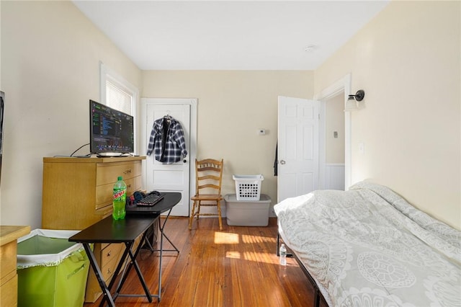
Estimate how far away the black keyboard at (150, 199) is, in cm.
178.8
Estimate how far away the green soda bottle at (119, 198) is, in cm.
150.6
